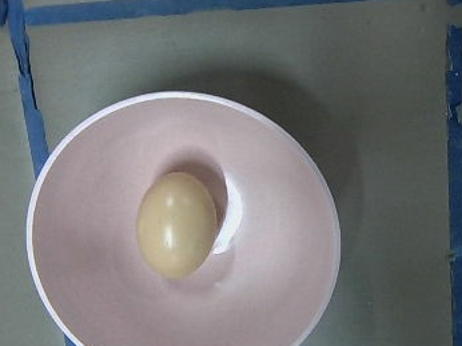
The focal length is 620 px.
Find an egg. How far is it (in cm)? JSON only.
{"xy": [178, 221], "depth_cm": 32.4}
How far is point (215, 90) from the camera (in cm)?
35.1
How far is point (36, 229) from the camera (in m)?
0.30
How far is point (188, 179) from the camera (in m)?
0.34
